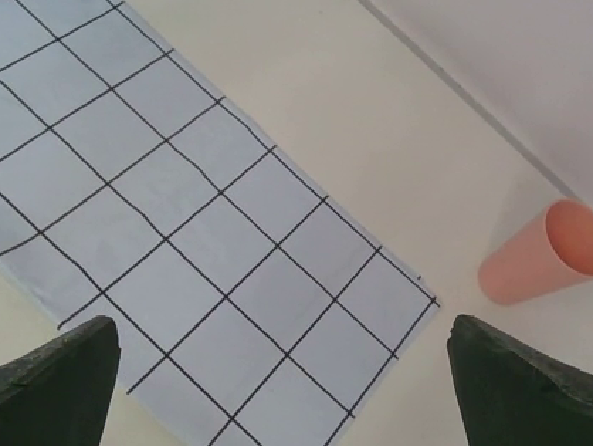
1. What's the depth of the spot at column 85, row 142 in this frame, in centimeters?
56.9 centimeters
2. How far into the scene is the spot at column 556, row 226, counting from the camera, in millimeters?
595 millimeters
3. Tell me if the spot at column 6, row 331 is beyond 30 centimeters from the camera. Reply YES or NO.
YES
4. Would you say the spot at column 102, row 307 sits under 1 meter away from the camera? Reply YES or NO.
YES
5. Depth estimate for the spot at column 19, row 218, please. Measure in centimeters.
51.2 centimeters
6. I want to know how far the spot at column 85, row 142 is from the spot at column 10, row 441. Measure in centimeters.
52.4 centimeters
